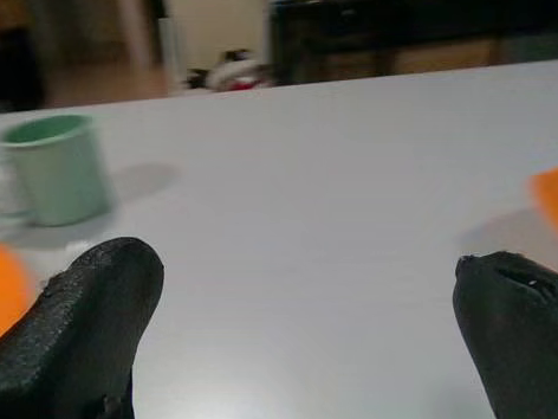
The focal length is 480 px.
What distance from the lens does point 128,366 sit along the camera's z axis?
8.3 centimetres

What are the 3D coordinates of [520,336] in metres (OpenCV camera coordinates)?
(0.039, 0.020, 0.077)

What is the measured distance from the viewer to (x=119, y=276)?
0.080 metres

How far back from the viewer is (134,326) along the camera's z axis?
85 mm

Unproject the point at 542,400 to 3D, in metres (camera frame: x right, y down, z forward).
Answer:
(0.040, 0.029, 0.072)

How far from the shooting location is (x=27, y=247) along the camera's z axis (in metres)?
0.371

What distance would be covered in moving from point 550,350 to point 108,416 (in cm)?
6.7

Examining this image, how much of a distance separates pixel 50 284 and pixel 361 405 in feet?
0.616

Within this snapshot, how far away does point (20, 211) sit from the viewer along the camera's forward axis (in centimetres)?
42.4

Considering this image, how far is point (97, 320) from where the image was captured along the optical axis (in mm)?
69

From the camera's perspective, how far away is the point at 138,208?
414mm

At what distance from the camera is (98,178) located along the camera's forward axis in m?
0.401

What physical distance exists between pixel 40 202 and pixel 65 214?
0.021 metres

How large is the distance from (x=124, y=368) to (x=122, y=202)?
0.365m

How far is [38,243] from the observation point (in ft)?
1.238

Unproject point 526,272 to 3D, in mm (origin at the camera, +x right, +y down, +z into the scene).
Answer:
(41, 10, 80)
